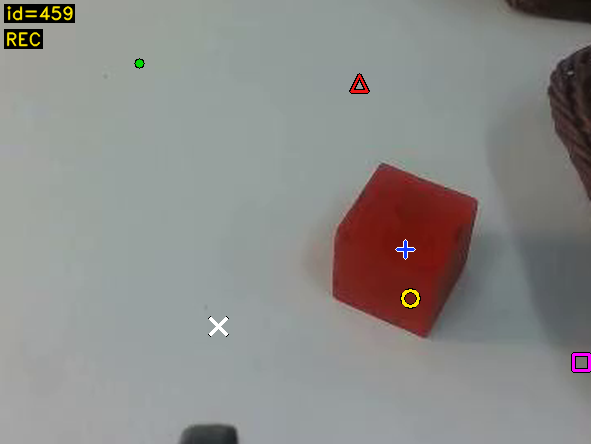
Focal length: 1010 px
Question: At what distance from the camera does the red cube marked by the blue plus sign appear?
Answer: It's about 17.2 inches away.

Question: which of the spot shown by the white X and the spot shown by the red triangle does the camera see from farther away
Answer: The spot shown by the red triangle, by depth.

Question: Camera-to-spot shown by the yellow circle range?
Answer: The depth is 17.5 inches.

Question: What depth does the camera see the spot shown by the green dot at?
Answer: Roughly 23.0 inches.

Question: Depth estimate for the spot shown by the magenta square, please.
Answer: That's 17.9 inches.

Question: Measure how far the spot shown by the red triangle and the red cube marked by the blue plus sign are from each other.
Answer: Approximately 6.5 inches.

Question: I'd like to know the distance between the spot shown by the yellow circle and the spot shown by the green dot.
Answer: I get 9.2 inches.

